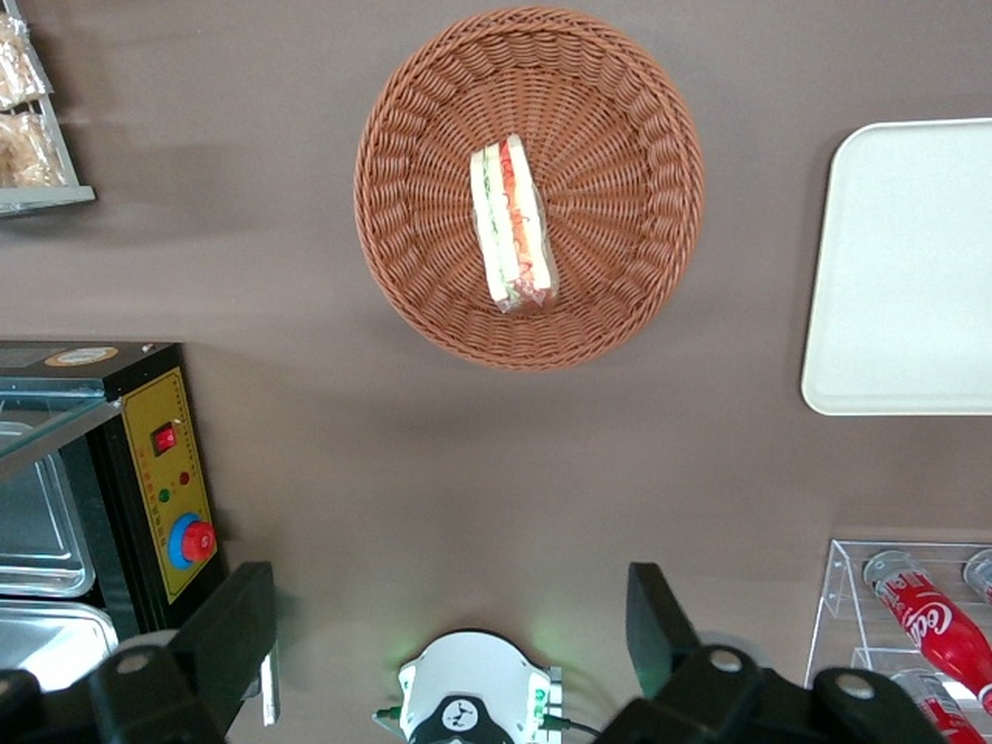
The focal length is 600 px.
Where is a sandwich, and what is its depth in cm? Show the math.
Pixel: (512, 223)
Opposite edges: (476, 231), (544, 216)
Apparent size = √((544 − 476)² + (231 − 216)²) = 70 px
True size ≈ 5.5 cm
Depth = focal length × true size ÷ apparent size = 600 × 5.5 ÷ 70 = 47.1 cm
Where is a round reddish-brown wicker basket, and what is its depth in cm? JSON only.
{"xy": [419, 279], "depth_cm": 56.1}
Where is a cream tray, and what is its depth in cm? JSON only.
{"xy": [907, 264], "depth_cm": 54.1}
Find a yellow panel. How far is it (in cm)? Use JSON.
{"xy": [155, 481], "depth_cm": 58.9}
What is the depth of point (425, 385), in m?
0.628
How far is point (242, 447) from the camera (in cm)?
67.3
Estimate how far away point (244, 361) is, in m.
0.637
